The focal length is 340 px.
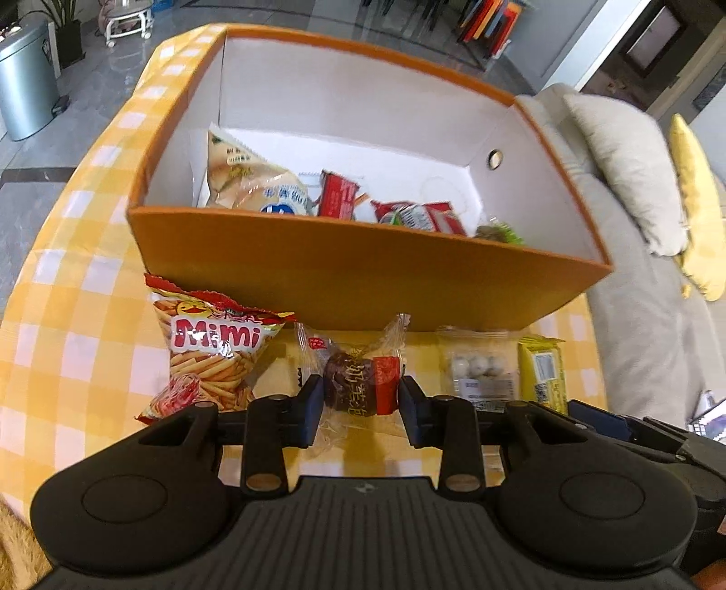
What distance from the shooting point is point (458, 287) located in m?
0.193

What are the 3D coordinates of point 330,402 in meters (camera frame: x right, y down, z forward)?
(-0.015, 0.043, 0.143)

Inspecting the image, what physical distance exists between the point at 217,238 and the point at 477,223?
28.2 centimetres

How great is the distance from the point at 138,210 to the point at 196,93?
123mm

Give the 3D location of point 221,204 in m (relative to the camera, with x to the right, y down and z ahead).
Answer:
(-0.085, -0.059, 0.183)

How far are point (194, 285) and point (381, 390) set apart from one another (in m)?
0.106

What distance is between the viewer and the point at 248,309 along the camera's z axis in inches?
6.54

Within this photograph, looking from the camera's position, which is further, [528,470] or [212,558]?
[528,470]

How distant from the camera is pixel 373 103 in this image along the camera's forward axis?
0.287 metres

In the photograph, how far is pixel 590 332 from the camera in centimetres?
32.9

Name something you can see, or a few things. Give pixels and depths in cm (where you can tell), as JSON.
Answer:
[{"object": "metal bin", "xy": [25, 86]}, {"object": "orange box", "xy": [363, 277], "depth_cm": 17.0}, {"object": "yellow packet", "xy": [542, 370], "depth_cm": 18.9}, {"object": "beige cushion", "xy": [631, 159], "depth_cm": 49.8}]

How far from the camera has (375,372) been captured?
141 mm

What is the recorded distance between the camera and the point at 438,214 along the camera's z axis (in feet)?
0.925

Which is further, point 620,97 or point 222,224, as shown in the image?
point 620,97

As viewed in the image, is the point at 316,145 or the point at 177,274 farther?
the point at 316,145

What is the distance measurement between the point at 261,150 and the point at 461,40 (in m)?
2.738

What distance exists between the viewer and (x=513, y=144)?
296 mm

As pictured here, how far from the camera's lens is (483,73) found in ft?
5.946
